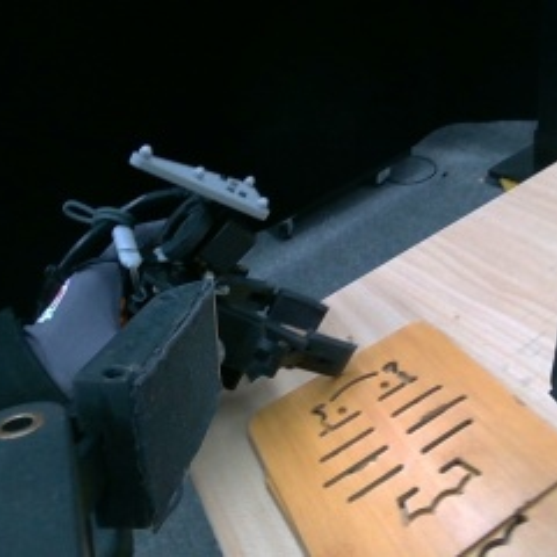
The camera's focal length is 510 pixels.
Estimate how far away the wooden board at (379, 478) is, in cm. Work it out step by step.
Actual size ≈ 14.1 cm
Edge pixels: (294, 528), (515, 400)
Size in pixels = √((515 - 294)² + (528 - 400)²) = 255 px
Distance from the camera = focal length · actual size / size in pixels = 510 · 14.1 / 255 = 28.2 cm
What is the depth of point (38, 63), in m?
1.03
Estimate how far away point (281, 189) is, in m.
1.53
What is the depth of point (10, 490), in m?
0.05
